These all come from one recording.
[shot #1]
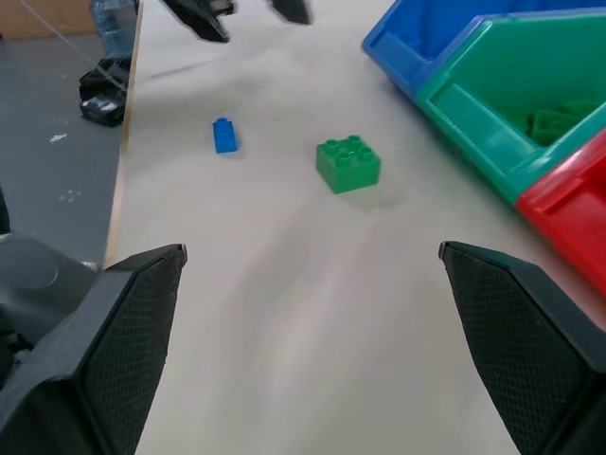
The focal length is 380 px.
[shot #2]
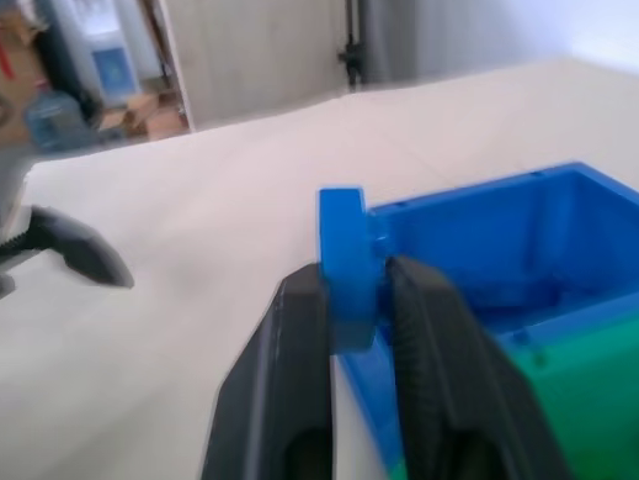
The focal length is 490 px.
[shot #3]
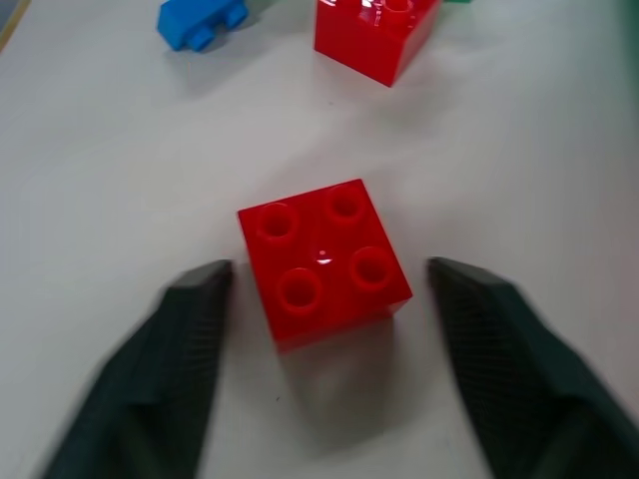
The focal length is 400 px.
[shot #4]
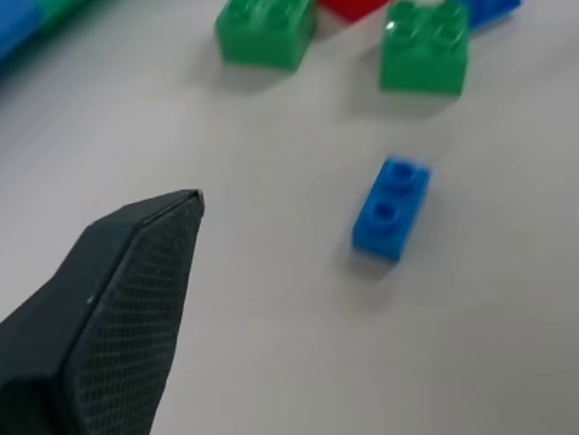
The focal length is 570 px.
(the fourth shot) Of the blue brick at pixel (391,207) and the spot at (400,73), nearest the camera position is the blue brick at pixel (391,207).
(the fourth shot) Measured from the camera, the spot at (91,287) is 6.8 centimetres away.
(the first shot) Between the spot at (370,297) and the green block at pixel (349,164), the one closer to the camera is the spot at (370,297).
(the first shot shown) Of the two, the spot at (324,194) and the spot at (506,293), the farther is the spot at (324,194).
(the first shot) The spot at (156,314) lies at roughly 8.1 centimetres from the camera.
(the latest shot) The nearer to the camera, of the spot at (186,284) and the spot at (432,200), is the spot at (186,284).
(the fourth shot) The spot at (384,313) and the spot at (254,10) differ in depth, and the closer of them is the spot at (384,313).
